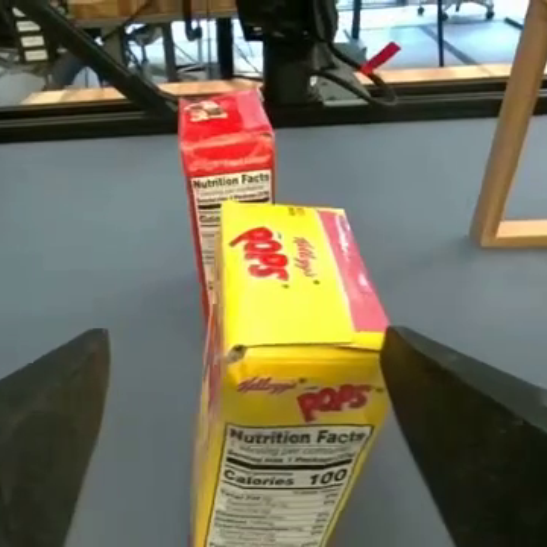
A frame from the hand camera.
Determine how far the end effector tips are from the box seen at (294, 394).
1.2 centimeters

